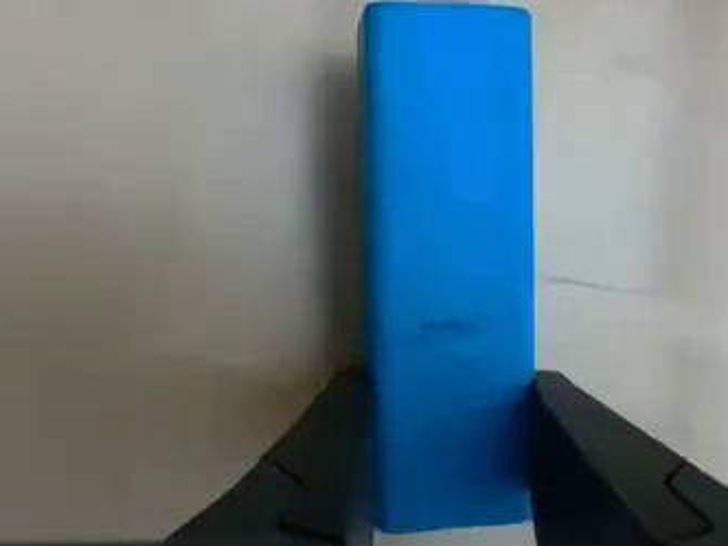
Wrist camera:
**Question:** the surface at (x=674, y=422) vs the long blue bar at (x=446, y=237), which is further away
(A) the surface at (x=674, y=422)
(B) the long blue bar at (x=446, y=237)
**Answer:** A

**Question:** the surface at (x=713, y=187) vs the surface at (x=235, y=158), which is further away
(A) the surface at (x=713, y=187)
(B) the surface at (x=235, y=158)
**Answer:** A

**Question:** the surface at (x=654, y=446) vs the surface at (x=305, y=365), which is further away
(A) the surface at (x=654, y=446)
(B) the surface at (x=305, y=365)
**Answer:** B

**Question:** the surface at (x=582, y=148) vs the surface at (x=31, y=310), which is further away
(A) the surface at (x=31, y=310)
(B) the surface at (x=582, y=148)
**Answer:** B

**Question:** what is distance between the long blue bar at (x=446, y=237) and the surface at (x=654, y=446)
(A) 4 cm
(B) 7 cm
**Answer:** A

